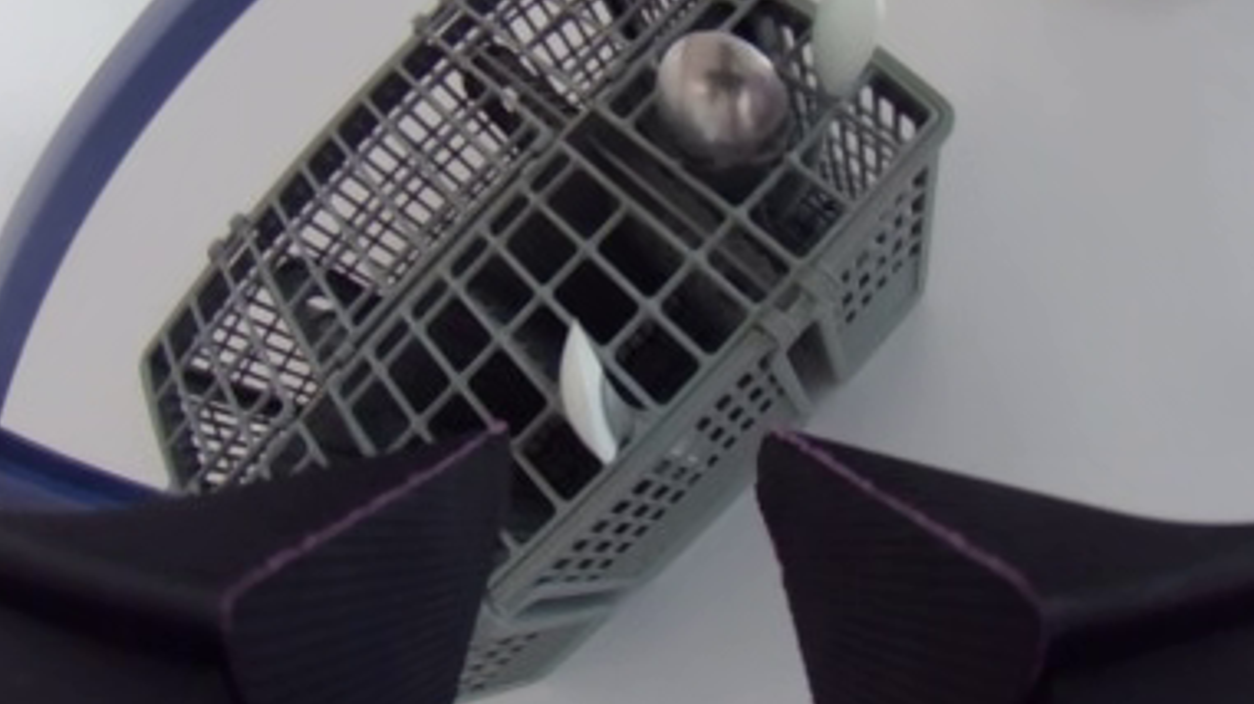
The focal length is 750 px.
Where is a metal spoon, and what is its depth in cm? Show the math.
Position in the image: (725, 93)
Endpoints: (669, 47), (772, 150)
Span in the image = √((772 − 669)² + (150 − 47)²) = 146 px
Actual span ≈ 3.0 cm
Distance = focal length × actual span / span in the image = 750 × 3.0 / 146 = 15.4 cm
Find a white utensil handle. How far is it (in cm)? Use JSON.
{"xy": [594, 399], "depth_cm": 13.5}
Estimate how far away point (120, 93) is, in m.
0.096
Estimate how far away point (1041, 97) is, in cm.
26.7
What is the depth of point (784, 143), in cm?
15.9
